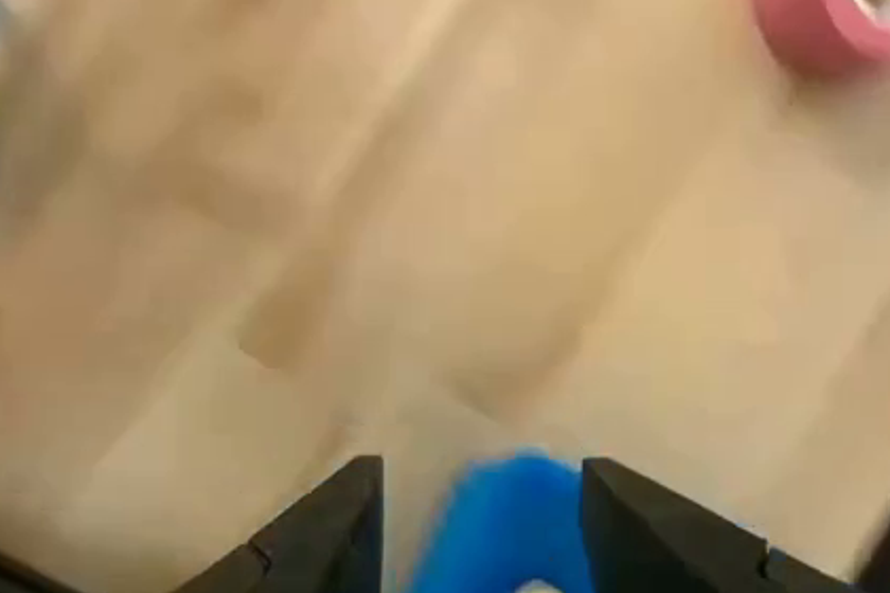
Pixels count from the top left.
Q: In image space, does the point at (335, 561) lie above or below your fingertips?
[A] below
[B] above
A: A
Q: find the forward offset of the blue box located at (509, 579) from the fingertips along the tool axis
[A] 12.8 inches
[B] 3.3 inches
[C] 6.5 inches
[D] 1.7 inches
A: B
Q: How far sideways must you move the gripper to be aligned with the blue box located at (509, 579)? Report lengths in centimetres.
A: 1.8 centimetres to the right
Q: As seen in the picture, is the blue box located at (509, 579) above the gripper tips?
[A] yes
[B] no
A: B
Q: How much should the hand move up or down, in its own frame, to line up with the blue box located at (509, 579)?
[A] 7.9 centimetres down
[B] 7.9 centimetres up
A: A
